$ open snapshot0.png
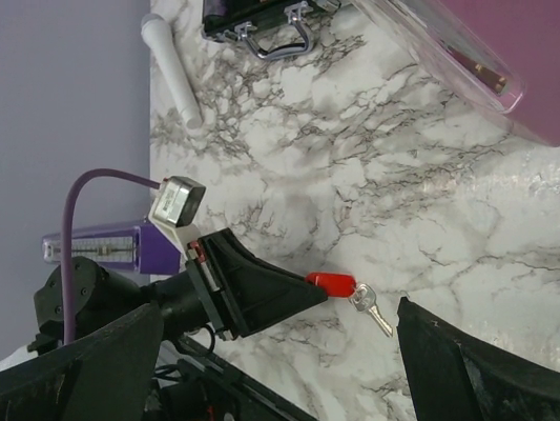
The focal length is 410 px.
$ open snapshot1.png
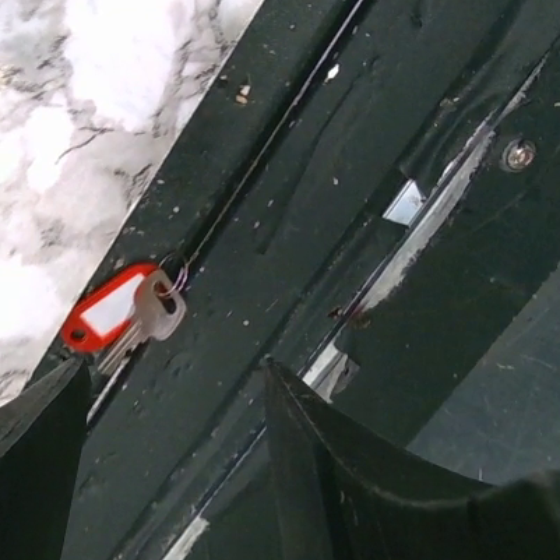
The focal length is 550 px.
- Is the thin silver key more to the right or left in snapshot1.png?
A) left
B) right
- A) left
